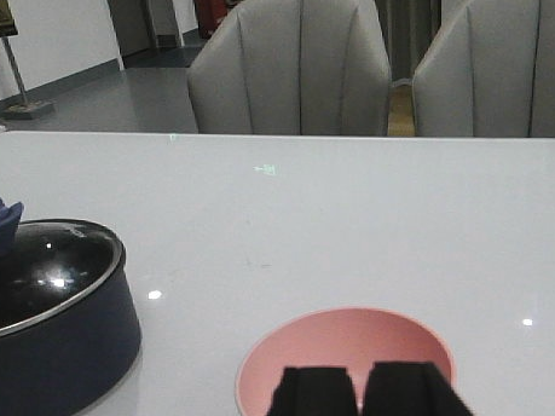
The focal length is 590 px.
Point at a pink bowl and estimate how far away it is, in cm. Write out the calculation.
Position in the image: (353, 339)
Edges: (237, 381), (438, 337)
Apparent size = sqrt((438 - 237)^2 + (381 - 337)^2) = 206 px
Real size: about 13.5 cm
Depth = focal length * real size / apparent size = 590 * 13.5 / 206 = 38.7 cm
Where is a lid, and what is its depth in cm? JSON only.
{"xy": [57, 260], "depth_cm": 46.1}
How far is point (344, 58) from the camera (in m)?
1.311
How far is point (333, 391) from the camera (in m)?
0.106
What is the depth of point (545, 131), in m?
1.242
